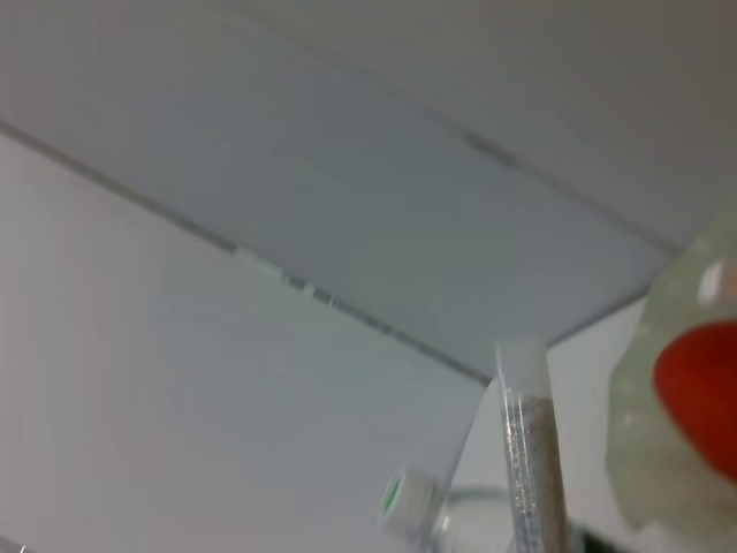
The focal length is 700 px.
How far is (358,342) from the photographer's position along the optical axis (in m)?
0.904

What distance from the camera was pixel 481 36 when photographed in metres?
0.461

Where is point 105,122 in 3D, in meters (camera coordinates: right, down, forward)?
(-0.288, -0.166, 0.748)

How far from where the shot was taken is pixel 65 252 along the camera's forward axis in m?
0.847

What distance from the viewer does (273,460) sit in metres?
0.836

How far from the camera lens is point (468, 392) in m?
0.921

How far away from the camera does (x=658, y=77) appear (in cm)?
43.6

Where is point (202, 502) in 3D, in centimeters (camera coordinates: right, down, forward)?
(-19.9, 25.7, 80.3)

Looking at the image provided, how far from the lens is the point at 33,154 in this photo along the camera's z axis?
871mm

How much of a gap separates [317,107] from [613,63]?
24.7cm

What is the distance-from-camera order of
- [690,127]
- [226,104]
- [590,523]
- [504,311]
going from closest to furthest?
1. [690,127]
2. [590,523]
3. [226,104]
4. [504,311]

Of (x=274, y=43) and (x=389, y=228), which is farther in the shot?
(x=389, y=228)

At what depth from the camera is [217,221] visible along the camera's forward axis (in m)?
0.845

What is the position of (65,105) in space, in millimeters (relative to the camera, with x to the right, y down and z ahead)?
(-332, -185, 752)

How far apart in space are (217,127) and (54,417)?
0.386m

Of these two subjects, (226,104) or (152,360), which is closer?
(226,104)

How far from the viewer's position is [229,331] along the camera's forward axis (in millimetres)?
867

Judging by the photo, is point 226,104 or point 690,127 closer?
point 690,127

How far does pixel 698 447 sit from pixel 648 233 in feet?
0.766

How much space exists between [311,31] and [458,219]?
219 mm

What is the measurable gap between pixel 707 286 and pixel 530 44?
0.192m

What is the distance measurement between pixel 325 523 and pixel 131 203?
461 mm

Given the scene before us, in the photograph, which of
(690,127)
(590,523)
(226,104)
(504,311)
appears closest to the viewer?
(690,127)
